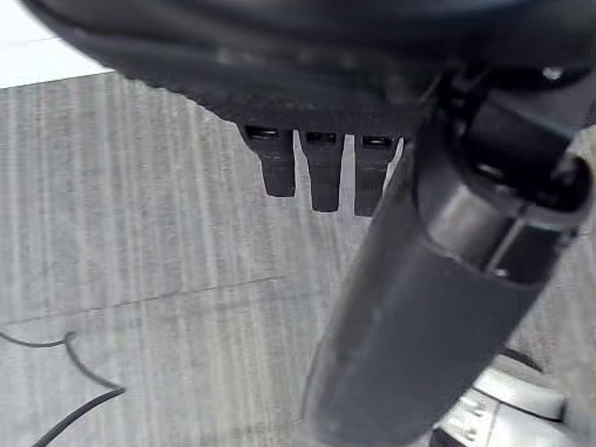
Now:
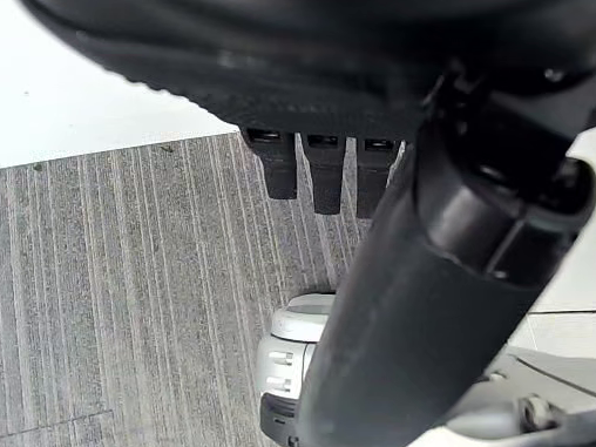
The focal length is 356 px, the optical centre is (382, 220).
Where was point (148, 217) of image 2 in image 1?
hidden
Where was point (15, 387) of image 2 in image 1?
[200, 252]
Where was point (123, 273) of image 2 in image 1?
hidden
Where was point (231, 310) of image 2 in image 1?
hidden
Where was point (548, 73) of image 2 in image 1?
on the gripper
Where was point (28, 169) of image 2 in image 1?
hidden
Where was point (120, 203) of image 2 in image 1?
hidden
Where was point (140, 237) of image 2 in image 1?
hidden
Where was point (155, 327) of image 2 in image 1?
hidden
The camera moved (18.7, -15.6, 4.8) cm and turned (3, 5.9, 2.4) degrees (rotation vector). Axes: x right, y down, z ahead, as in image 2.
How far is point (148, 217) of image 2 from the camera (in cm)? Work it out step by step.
Same point in image 1: hidden, so can't triangulate
Depth by eye ≈ 61.9 cm
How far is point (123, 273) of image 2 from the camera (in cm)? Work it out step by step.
Same point in image 1: hidden, so can't triangulate
Depth by eye ≈ 59.7 cm
